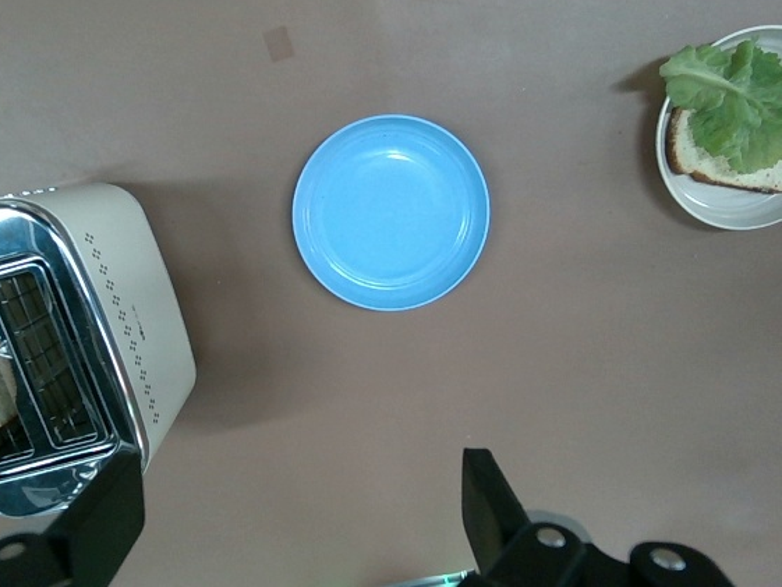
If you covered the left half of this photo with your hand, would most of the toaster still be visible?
No
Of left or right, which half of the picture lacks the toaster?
Right
